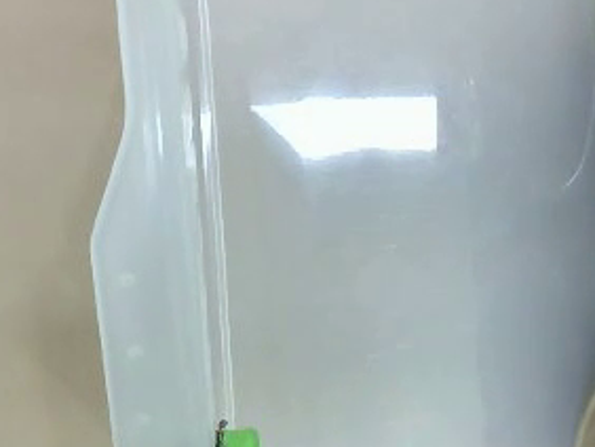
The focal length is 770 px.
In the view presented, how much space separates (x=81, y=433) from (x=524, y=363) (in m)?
0.129

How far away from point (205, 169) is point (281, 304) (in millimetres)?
41

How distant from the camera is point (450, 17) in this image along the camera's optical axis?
186 mm

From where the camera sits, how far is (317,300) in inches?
7.84

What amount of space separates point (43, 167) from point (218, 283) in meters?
0.054

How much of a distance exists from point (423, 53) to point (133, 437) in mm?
125

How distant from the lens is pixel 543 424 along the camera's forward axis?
0.717 ft

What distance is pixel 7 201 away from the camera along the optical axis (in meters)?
0.187

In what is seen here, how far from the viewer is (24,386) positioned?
20.0cm

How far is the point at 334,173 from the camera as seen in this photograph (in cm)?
19.1

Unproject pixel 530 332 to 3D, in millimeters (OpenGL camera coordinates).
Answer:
(67, -30, -210)

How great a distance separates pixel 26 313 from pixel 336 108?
0.321ft

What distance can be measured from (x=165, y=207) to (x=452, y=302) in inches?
4.76

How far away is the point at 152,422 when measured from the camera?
102mm

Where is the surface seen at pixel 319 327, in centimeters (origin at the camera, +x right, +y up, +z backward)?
(0.6, -2.7, -20.1)

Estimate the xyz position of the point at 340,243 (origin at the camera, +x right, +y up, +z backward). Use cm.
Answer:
(1.1, -0.5, -19.6)

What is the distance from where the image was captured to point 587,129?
19.9cm

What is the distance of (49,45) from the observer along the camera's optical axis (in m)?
0.178
